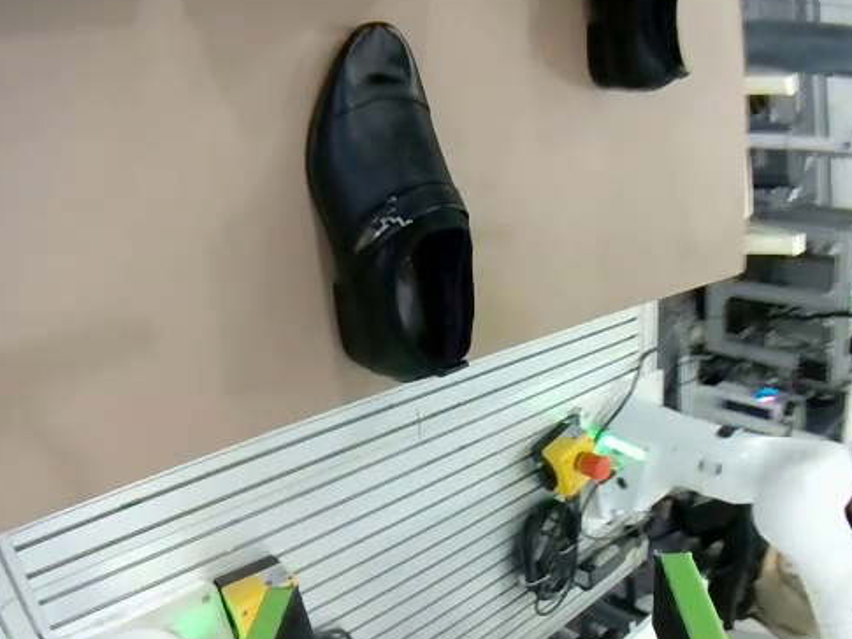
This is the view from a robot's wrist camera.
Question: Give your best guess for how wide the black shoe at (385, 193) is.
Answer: 97 millimetres

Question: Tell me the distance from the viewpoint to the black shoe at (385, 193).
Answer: 420 millimetres

